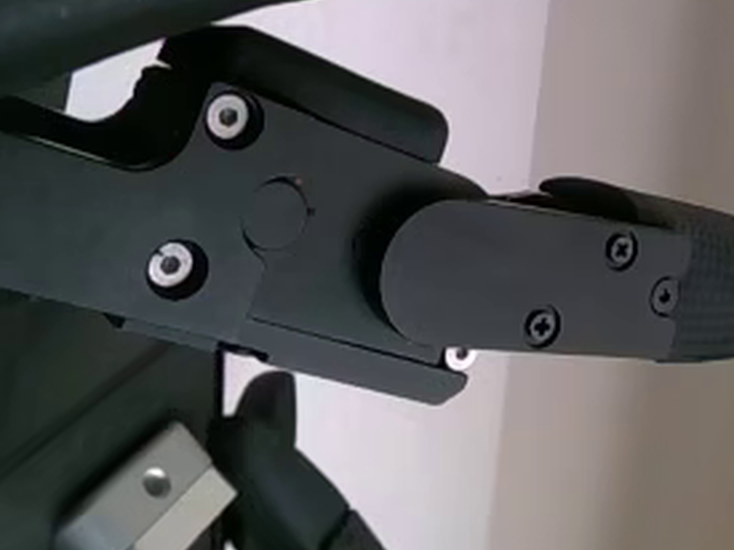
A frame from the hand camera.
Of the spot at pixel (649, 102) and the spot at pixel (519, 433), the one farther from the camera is the spot at pixel (519, 433).
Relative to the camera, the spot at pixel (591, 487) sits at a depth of 791 mm.
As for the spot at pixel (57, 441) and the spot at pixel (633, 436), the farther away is the spot at pixel (633, 436).
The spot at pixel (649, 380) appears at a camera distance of 737 mm.
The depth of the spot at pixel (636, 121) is 671 mm.
